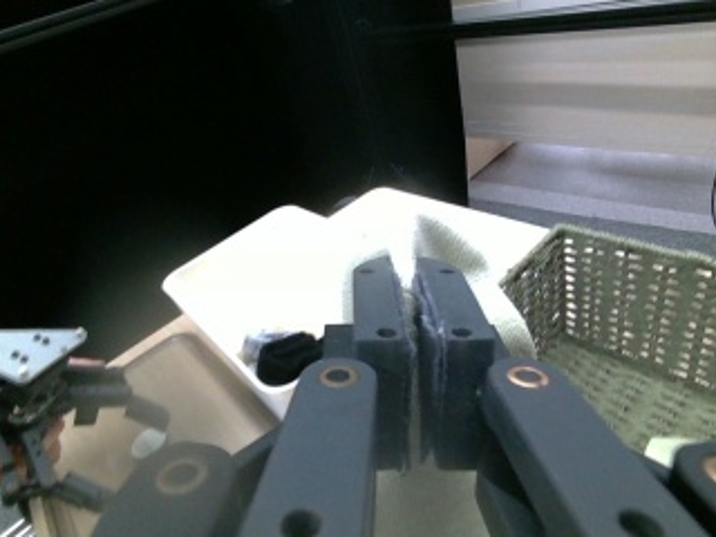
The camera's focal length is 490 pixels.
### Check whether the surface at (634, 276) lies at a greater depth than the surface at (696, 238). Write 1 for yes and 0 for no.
0

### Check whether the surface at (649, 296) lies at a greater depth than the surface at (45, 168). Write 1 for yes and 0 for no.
0

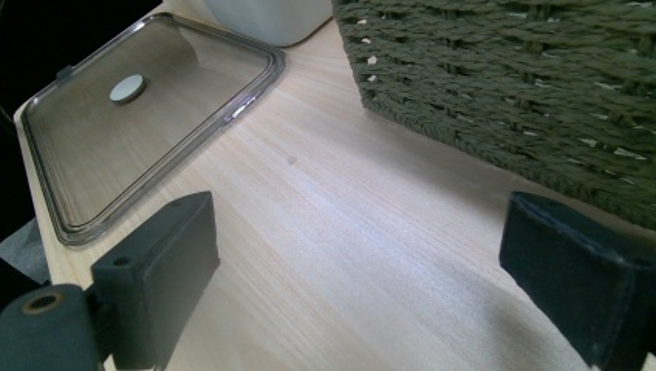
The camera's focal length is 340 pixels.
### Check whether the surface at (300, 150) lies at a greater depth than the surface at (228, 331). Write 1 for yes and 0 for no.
1

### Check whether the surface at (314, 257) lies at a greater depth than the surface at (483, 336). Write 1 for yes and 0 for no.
1

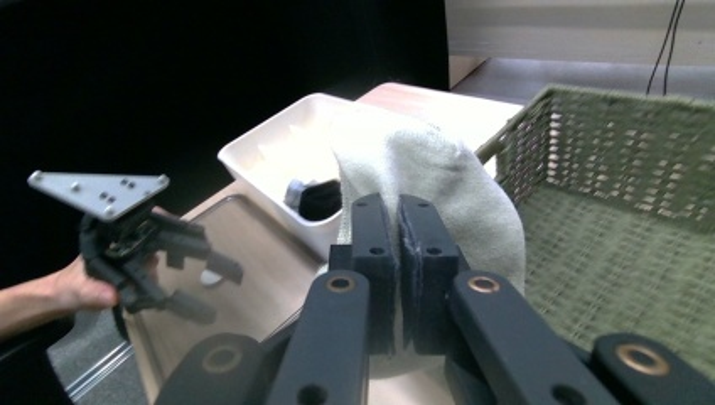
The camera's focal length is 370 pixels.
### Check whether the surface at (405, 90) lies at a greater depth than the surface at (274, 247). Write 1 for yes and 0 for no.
1

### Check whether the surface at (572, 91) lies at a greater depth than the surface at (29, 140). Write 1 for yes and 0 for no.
0

